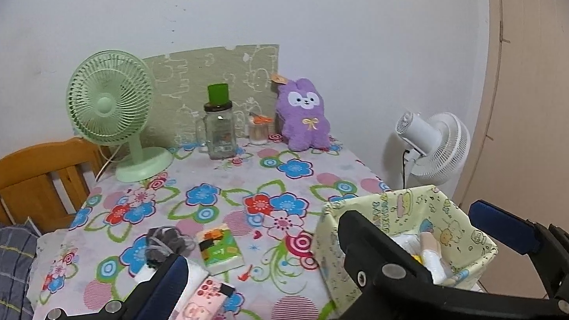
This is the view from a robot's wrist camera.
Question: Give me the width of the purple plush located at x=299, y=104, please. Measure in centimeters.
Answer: I'd estimate 11.8 cm.

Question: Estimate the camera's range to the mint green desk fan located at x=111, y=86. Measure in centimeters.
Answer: About 35.6 cm.

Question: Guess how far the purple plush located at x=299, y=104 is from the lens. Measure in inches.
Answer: Somewhere near 24.6 in.

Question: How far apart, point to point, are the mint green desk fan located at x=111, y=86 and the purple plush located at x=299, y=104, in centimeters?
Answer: About 46.7 cm.

